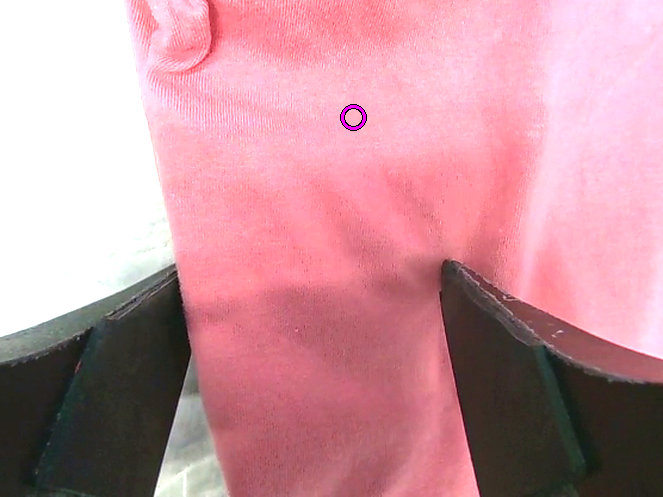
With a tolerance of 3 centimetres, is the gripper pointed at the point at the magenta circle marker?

No.

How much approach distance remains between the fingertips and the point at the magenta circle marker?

2.7 centimetres.

